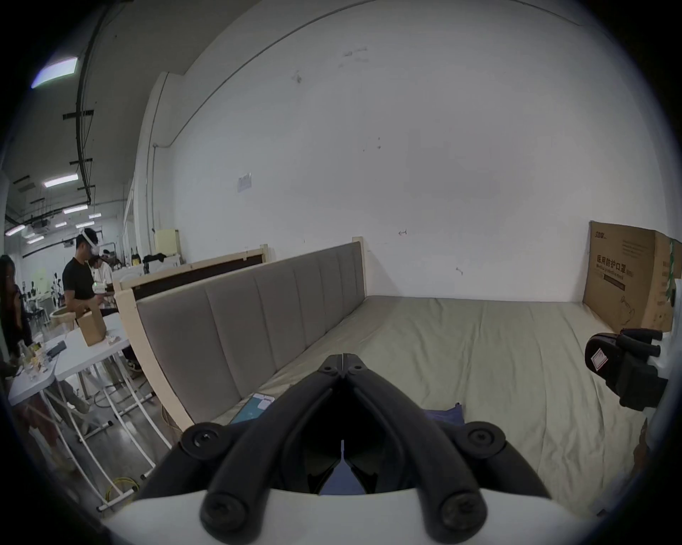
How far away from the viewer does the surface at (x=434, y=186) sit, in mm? 992mm.
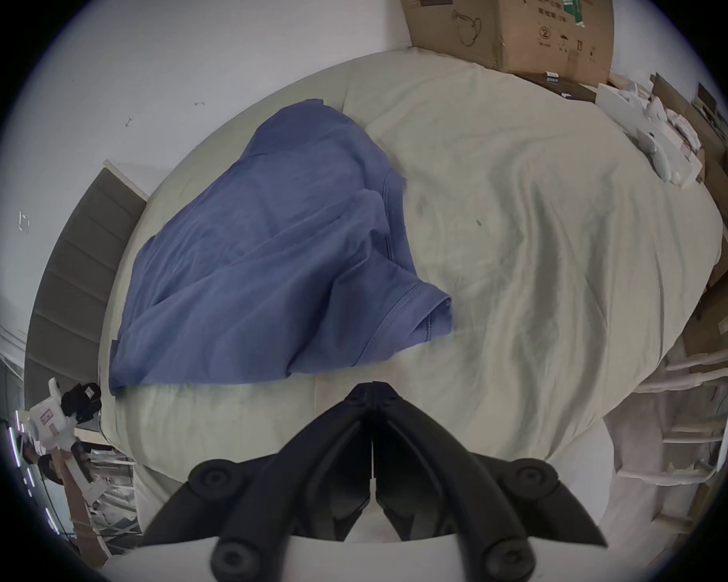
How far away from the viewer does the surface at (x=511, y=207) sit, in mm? 162mm.
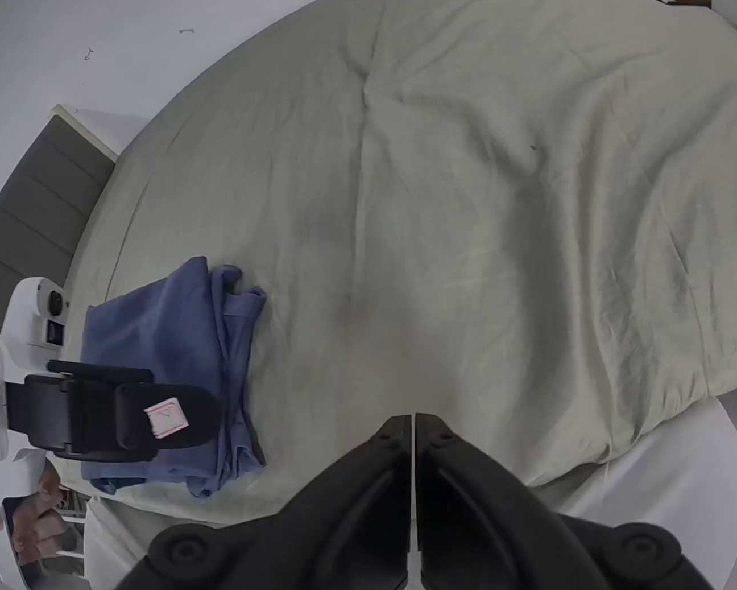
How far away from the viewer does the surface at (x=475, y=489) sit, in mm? 61mm.
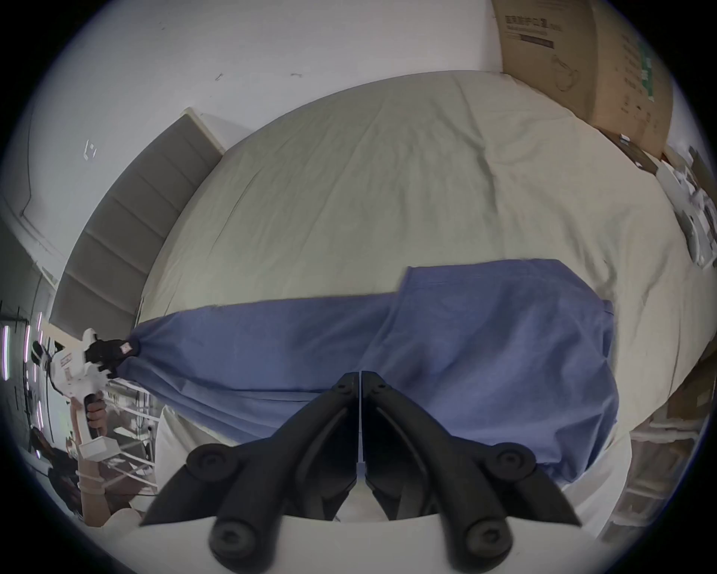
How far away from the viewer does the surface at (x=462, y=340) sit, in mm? 154mm.
